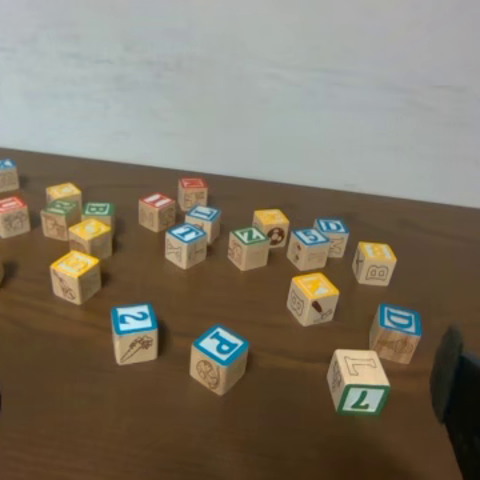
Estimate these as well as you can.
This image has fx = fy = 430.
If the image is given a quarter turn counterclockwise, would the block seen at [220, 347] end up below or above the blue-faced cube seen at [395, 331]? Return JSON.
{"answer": "below"}

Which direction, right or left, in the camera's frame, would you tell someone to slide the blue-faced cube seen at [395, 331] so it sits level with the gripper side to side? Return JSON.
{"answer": "left"}

